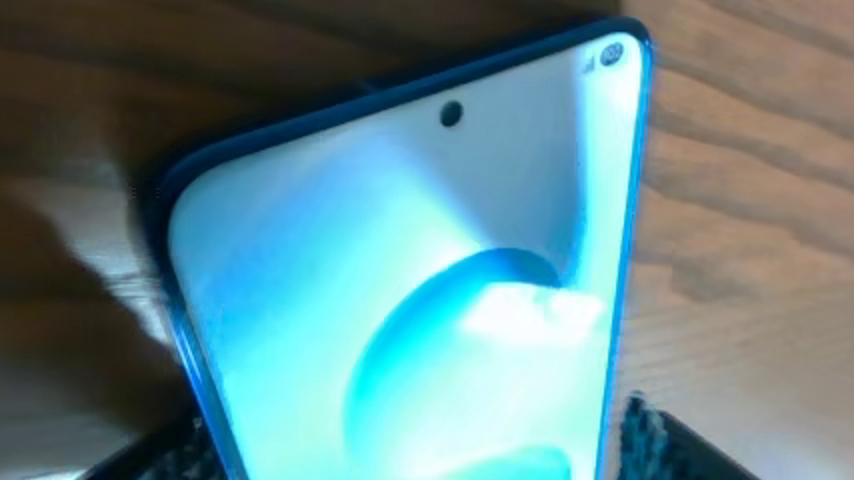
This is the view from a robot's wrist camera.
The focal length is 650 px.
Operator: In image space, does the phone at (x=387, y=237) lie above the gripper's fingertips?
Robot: yes
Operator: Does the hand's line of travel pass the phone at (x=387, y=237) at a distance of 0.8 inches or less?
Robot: no
